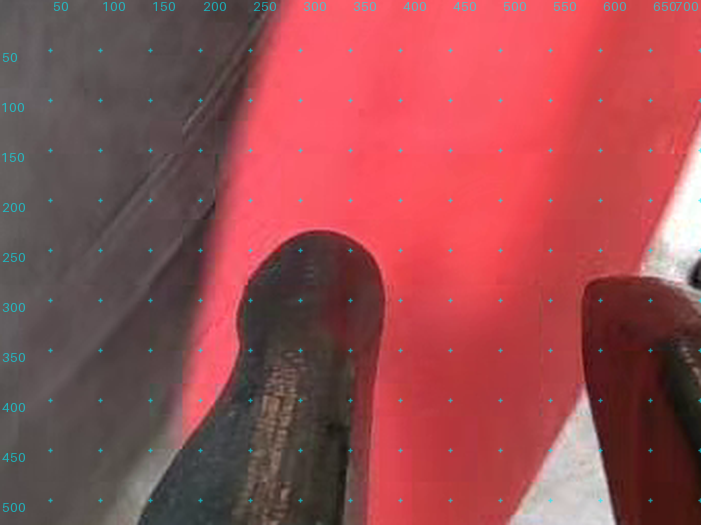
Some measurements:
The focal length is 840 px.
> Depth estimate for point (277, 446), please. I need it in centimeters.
6.3
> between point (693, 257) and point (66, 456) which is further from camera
point (693, 257)
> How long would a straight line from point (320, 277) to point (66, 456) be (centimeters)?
35.0
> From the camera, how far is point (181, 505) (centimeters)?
6.2
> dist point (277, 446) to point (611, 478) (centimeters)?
4.3
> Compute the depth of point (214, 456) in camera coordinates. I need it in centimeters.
6.4
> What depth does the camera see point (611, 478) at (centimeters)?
8.8
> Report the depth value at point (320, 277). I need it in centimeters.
8.7
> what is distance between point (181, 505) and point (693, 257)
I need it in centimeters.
70.0
